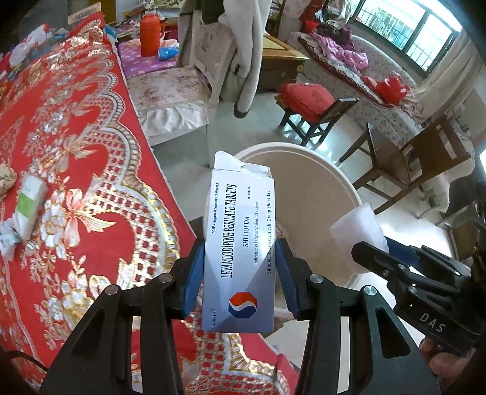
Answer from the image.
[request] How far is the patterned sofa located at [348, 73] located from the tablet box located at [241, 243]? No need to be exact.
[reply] My estimate is 226 cm.
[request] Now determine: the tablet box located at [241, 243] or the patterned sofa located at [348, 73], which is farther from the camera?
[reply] My answer is the patterned sofa.
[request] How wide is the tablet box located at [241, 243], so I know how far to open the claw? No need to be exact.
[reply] Around 4 cm across.
